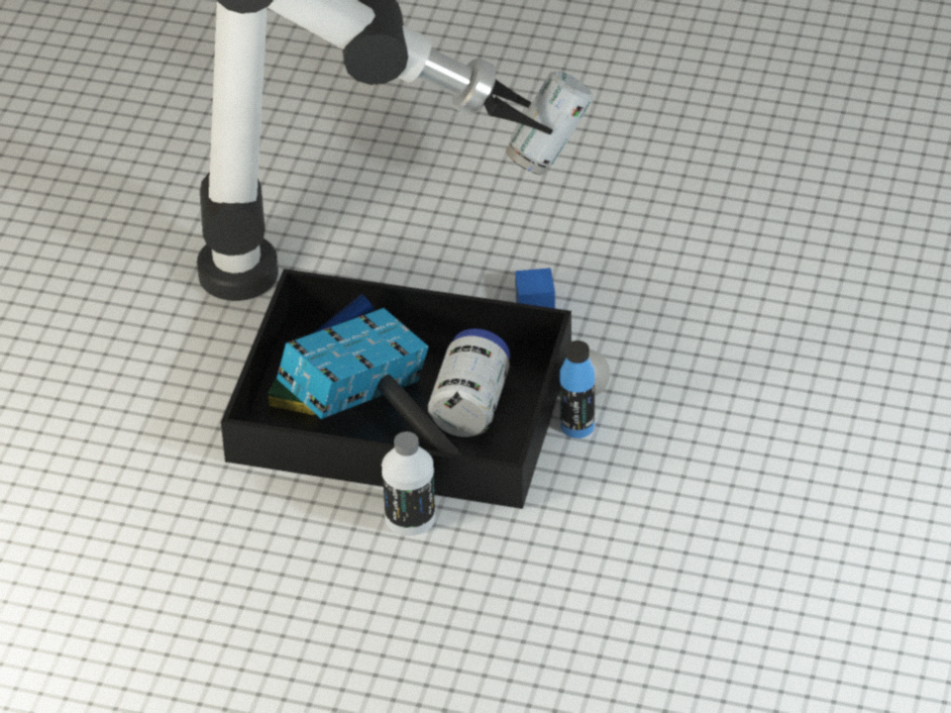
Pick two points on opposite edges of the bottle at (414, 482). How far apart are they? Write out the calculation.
Actual size ≈ 6.2 cm
Endpoints: (384, 484), (433, 482)
Size in pixels = √((433 - 384)² + (484 - 482)²) = 49 px
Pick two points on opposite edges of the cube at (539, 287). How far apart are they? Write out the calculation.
Actual size ≈ 5.2 cm
Endpoints: (515, 287), (554, 287)
Size in pixels = 554 - 515 = 39 px
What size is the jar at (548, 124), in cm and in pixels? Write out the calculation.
Actual size ≈ 13.9 cm
Endpoints: (522, 167), (576, 78)
Size in pixels = √((576 - 522)² + (167 - 78)²) = 104 px
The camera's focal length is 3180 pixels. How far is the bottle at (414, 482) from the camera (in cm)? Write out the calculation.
Depth = focal length · actual size / size in pixels = 3180 · 6.2 / 49 = 402.4 cm
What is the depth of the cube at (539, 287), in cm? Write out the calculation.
Depth = focal length · actual size / size in pixels = 3180 · 5.2 / 39 = 424.0 cm
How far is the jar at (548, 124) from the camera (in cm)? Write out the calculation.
Depth = focal length · actual size / size in pixels = 3180 · 13.9 / 104 = 425.0 cm
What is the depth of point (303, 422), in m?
4.211
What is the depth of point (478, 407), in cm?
413.2
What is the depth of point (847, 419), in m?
4.198
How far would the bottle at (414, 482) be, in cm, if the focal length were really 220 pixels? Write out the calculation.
Depth = focal length · actual size / size in pixels = 220 · 6.2 / 49 = 27.8 cm
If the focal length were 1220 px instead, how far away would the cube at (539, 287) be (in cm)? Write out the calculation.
Depth = focal length · actual size / size in pixels = 1220 · 5.2 / 39 = 162.7 cm
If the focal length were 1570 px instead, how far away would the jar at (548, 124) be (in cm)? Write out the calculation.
Depth = focal length · actual size / size in pixels = 1570 · 13.9 / 104 = 209.8 cm
